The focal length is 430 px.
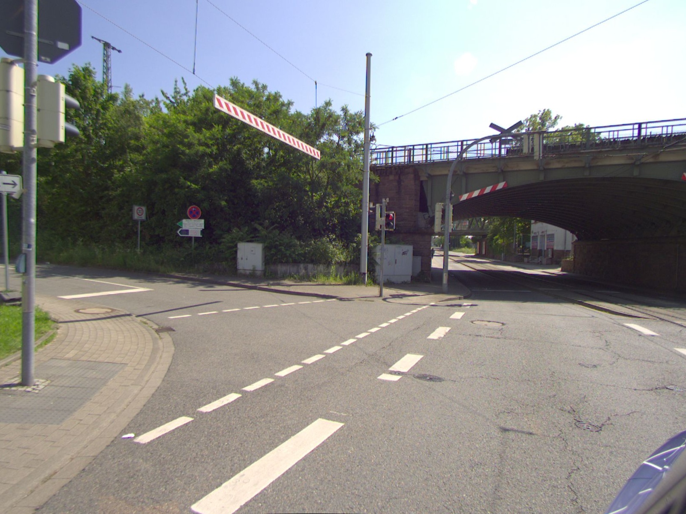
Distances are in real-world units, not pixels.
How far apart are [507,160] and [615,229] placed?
17.8m

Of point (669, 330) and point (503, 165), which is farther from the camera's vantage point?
point (503, 165)

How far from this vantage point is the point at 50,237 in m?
22.0

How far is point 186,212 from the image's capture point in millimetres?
18950

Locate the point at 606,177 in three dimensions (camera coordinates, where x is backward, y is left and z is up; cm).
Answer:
(-2023, -1196, 352)

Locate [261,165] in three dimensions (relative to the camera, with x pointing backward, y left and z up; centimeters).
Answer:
(-2021, 395, 423)

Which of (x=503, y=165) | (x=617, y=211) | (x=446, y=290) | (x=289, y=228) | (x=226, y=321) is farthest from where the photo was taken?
(x=617, y=211)

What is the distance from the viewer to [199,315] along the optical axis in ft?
29.4

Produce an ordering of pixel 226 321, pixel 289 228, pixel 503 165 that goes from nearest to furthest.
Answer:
pixel 226 321 < pixel 289 228 < pixel 503 165

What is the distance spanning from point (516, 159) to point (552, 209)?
51.6 feet

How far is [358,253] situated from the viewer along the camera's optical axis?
19.4 metres

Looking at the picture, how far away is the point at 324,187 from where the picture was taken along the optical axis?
2072 cm

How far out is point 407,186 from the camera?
22.3 m

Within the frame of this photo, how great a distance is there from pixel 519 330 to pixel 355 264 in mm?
11025

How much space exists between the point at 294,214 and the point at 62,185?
12.4m

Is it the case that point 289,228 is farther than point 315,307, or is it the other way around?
point 289,228

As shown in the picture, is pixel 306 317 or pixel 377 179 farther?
pixel 377 179

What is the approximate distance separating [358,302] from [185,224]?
989 centimetres

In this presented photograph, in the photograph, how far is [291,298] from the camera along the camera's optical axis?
505 inches

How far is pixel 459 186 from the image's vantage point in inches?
860

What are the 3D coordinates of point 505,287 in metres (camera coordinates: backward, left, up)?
(-21.25, -7.83, -1.42)

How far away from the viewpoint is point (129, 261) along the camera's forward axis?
715 inches

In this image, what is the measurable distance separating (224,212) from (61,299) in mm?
11074
